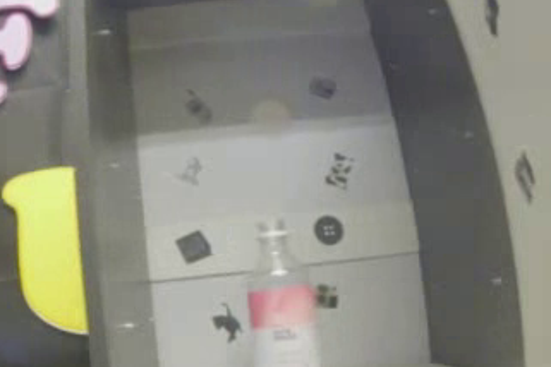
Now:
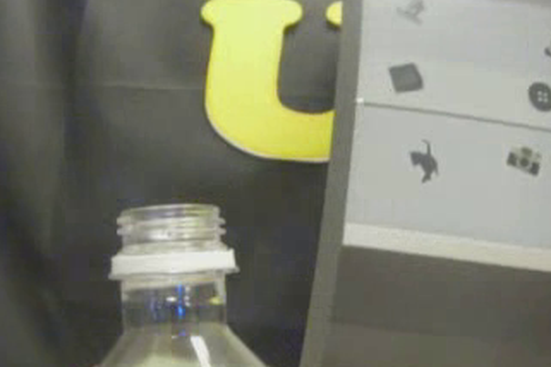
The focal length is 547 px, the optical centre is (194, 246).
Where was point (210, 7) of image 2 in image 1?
[9, 189]
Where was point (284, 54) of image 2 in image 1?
[80, 230]
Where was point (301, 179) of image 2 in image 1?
hidden
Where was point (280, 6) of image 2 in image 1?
[70, 178]
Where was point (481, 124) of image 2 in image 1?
[273, 274]
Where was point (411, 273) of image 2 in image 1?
out of view
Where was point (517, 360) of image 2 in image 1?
out of view
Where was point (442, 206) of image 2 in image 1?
out of view
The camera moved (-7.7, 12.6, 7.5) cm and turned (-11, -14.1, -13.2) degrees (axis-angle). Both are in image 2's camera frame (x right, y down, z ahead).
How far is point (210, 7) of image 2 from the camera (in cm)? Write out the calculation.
In image 1: (9, 189)
Lens distortion: too large to triangulate
Depth by eye: about 89.6 cm
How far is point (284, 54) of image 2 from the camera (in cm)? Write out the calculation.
In image 1: (80, 230)
Lens distortion: too large to triangulate
Depth by eye: about 85.5 cm
